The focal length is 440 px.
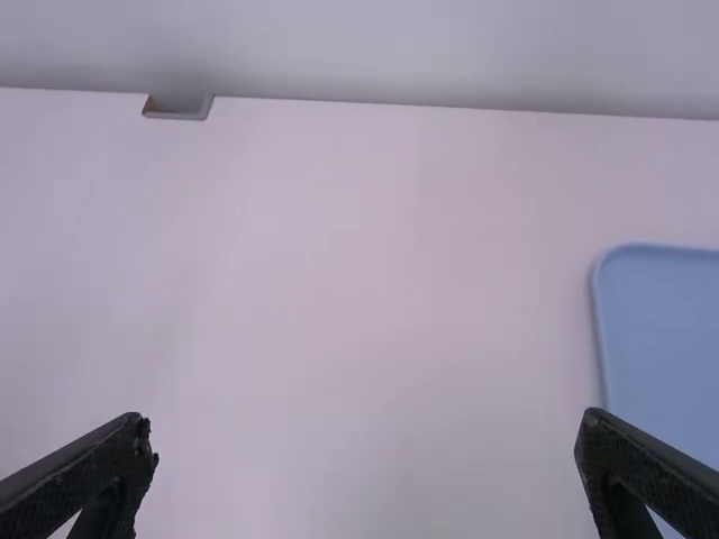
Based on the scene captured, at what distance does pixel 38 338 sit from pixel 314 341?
19.9 centimetres

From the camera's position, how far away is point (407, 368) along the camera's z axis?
0.294 m

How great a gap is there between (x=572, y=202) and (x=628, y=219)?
43 millimetres

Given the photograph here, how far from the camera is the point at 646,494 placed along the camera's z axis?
0.072 meters

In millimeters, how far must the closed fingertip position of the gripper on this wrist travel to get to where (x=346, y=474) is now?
192

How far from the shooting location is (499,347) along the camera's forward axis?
297 millimetres

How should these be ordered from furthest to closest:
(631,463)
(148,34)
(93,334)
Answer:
(148,34) → (93,334) → (631,463)

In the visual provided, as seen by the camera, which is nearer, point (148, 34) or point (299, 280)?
point (299, 280)

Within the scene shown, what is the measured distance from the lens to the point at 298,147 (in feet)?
1.264

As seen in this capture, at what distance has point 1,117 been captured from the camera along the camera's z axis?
16.47 inches

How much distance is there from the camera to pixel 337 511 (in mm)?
257

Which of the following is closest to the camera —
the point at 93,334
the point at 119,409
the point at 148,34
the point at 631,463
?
the point at 631,463

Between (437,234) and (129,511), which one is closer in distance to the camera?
(129,511)

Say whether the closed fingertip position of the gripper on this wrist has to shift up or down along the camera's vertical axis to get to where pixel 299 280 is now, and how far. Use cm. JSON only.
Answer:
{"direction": "up", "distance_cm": 3.1}

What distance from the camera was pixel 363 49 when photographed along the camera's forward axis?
0.386 m

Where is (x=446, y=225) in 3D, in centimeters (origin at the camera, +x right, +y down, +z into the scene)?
(6.7, -3.9, 34.4)

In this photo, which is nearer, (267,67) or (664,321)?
(664,321)

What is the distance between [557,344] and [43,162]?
45.2 cm

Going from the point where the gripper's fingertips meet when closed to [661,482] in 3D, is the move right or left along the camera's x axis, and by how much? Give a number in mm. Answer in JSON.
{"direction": "right", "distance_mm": 46}

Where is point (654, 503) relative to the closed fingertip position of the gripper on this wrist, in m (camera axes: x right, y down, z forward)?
(0.046, 0.002, -0.025)

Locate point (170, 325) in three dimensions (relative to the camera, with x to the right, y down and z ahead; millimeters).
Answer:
(-137, 36, 314)

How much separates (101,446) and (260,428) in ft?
0.700

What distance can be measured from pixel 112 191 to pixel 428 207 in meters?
0.266

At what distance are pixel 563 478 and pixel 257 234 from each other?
0.268 meters

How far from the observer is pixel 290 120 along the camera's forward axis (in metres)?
0.401

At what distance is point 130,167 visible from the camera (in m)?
0.383

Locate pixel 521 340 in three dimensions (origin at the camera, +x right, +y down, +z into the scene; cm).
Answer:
(10.9, 4.5, 29.9)
